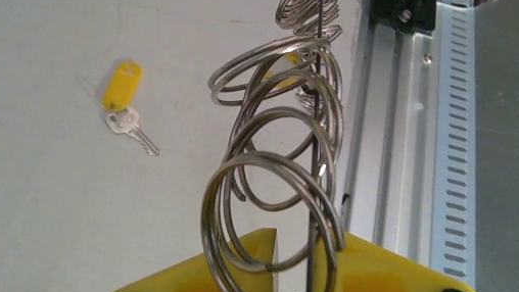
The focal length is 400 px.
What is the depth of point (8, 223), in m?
0.28
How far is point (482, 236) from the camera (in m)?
0.34
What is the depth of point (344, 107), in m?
0.37
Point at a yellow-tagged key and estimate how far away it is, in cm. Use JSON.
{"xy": [127, 76], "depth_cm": 34.3}
